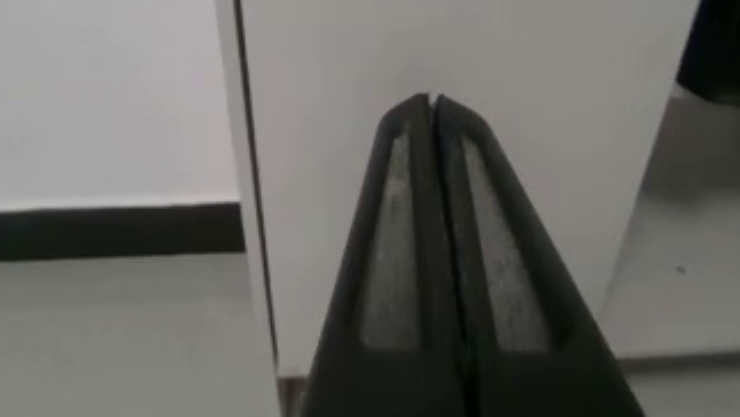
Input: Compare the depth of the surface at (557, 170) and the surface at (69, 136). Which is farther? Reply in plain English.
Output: The farther one is the surface at (69, 136).
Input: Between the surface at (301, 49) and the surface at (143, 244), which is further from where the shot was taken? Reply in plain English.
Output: I think the surface at (143, 244).
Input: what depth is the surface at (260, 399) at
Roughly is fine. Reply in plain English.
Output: It's 0.75 m away.
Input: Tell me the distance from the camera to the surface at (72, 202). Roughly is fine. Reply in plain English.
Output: Roughly 0.82 m.
